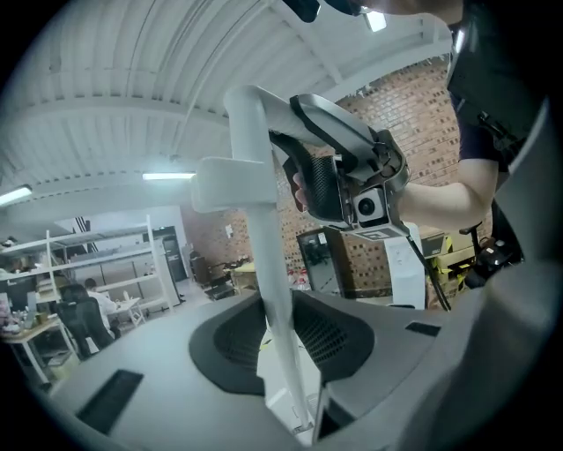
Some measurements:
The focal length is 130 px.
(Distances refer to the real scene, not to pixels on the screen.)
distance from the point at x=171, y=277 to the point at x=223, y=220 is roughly 2.06 meters
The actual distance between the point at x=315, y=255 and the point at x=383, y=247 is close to 0.80 meters.
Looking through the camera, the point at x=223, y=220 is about 3.40 meters away.
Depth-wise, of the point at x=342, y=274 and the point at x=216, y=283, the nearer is the point at x=342, y=274.
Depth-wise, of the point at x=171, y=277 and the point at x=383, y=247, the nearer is the point at x=383, y=247.
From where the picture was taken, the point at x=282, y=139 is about 0.12 meters away.
